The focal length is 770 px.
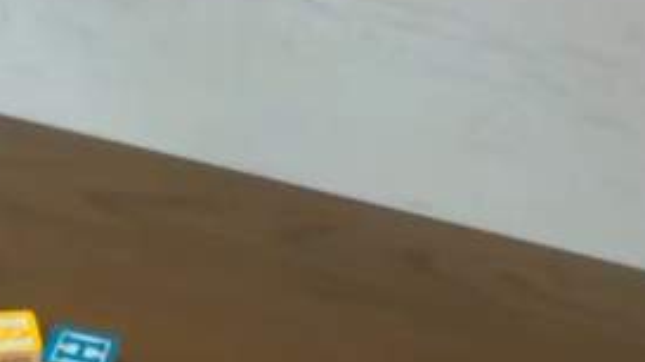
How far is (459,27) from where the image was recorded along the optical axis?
568mm

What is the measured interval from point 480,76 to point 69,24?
12.01 inches

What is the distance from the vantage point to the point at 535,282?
0.565m

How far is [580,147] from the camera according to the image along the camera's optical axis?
600mm

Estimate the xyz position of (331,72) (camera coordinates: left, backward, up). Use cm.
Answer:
(-0.5, -58.2, 7.9)

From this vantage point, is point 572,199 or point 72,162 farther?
point 572,199

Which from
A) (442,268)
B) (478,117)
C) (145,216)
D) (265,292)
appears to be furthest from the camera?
(478,117)

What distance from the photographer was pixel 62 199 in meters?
0.497

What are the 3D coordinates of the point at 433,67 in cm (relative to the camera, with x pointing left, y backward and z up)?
(-7.9, -57.8, 8.0)

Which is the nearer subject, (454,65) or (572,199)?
(454,65)

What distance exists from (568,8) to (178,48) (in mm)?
277

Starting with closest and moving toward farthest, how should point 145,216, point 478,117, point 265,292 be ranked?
1. point 265,292
2. point 145,216
3. point 478,117

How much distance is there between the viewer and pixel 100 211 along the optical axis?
0.497 meters

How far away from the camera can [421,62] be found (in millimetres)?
578

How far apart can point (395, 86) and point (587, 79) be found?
136 millimetres

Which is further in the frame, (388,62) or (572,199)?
(572,199)

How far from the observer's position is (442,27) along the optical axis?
0.568 metres

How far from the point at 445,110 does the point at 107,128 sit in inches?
10.27

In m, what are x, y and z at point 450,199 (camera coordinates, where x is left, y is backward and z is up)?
(-0.099, -0.619, -0.016)

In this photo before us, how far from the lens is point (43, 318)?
0.380m

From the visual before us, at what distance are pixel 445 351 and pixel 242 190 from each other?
0.209 meters

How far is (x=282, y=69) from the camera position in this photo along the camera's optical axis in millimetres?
582

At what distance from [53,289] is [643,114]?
0.434 metres
